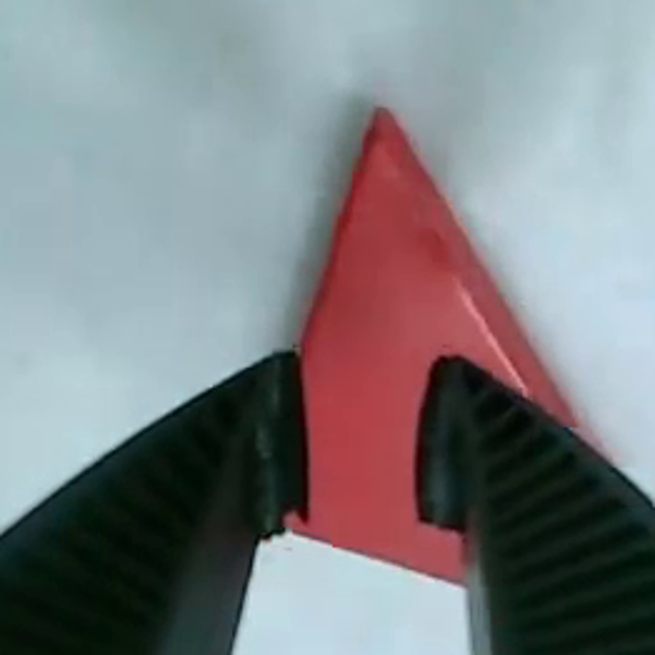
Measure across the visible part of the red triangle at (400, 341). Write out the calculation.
Physical size ≈ 3.4 cm
Opposite edges: (312, 313), (562, 393)
Size in pixels = √((562 − 312)² + (393 − 313)²) = 262 px
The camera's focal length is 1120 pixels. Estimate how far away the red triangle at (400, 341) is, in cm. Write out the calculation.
Depth = focal length × physical size / size in pixels = 1120 × 3.4 / 262 = 14.5 cm
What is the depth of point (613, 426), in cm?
15.0
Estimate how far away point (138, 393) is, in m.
0.16
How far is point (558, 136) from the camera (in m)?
0.13
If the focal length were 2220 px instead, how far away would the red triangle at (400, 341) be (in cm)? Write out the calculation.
Depth = focal length × physical size / size in pixels = 2220 × 3.4 / 262 = 28.8 cm
